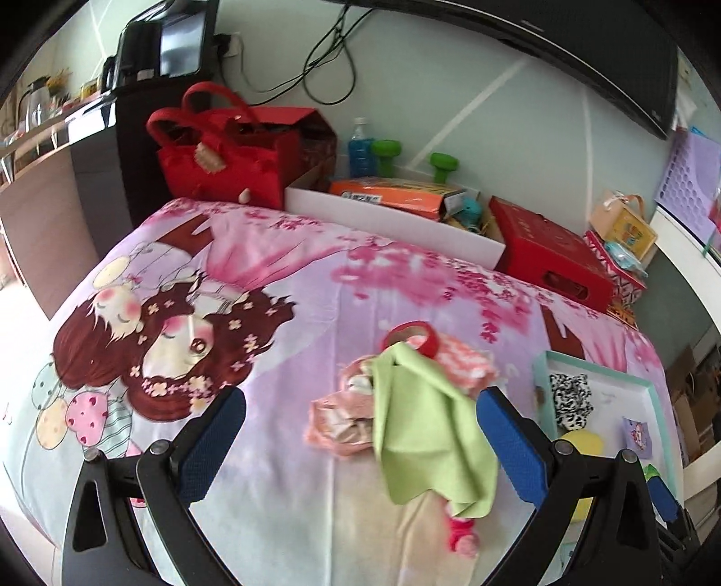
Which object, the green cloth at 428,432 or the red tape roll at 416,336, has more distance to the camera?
The red tape roll.

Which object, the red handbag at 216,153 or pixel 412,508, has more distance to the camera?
The red handbag at 216,153.

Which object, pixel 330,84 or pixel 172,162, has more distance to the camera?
Pixel 330,84.

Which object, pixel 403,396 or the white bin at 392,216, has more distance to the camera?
The white bin at 392,216.

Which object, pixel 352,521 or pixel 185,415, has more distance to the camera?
Pixel 185,415.

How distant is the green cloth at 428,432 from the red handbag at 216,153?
51.4 cm.

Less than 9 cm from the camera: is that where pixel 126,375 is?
No.

